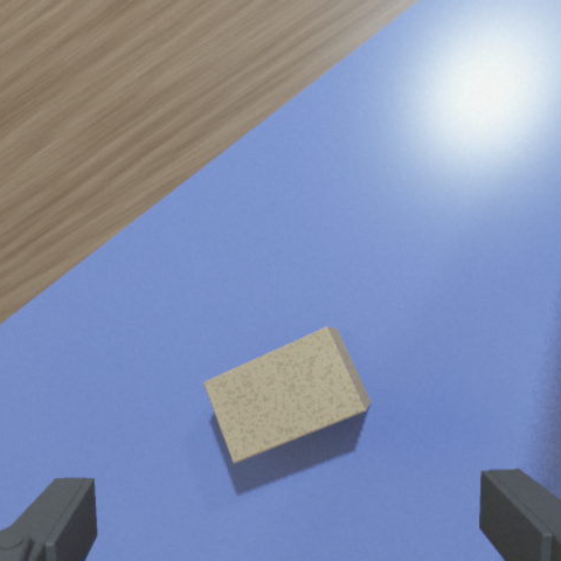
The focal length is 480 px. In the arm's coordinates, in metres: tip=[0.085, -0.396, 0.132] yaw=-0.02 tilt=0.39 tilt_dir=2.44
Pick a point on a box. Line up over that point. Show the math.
Box: pixel (286, 394)
Spot straight below the gripper: (339, 433)
Offset right in the picture ≈ -0.017 m
Offset up in the picture ≈ 0.022 m
Picture right, in the arm's axes = (cos(yaw), sin(yaw)) = (cos(-0.02), sin(-0.02)) = (1.000, -0.020)
Picture up, in the arm's axes = (-sin(yaw), cos(yaw)) = (0.020, 1.000)
Move = offset right × picture right + offset up × picture up = -0.017 × (1.000, -0.020) + 0.022 × (0.020, 1.000) = (-0.017, 0.022) m
Goal = tip + move = (0.085, -0.396) + (-0.017, 0.022) = (0.068, -0.374) m
Distance to move = √((-0.017)² + 0.022²) = 0.028 m
Lined up before the move (within 0.02 m)? 0.028 ≥ 0.02, so no
